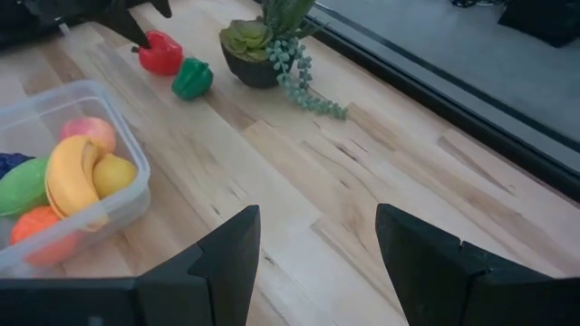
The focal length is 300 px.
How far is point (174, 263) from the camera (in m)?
0.06
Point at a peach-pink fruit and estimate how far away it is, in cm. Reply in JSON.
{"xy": [89, 126], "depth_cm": 30.9}
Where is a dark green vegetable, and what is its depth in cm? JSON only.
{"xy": [194, 80], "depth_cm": 37.5}
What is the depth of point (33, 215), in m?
0.26
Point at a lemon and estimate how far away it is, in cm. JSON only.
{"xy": [115, 170], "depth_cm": 28.2}
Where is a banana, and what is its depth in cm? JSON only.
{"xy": [71, 193], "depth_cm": 25.3}
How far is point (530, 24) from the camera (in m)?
2.10
